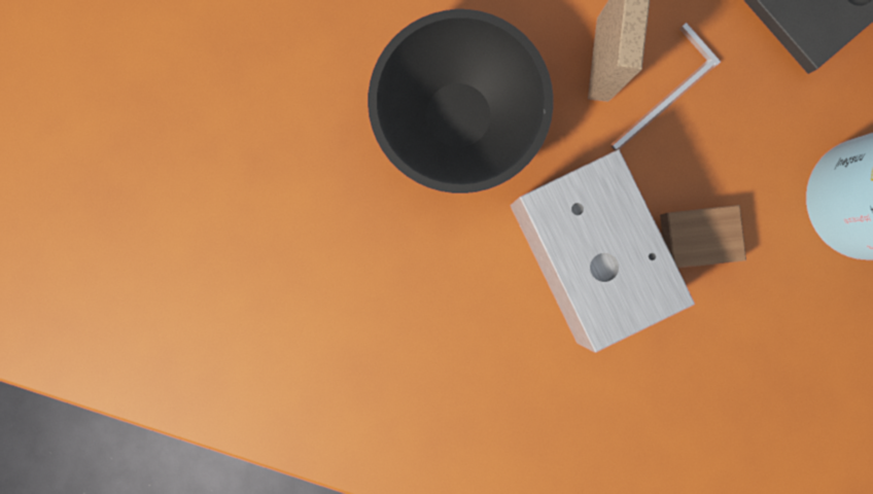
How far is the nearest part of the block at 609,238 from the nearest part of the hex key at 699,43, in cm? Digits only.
1.2
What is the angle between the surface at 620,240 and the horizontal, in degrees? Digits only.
0
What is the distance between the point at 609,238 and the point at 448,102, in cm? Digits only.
12.5
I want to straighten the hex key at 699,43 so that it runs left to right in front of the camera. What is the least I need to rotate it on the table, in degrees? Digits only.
41
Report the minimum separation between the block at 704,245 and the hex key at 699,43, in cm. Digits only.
4.4
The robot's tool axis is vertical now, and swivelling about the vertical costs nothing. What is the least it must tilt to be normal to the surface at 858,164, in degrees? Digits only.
90
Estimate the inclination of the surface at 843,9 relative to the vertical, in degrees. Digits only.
90
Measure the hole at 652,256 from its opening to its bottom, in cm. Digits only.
0.8
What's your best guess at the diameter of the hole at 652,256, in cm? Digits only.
0.4
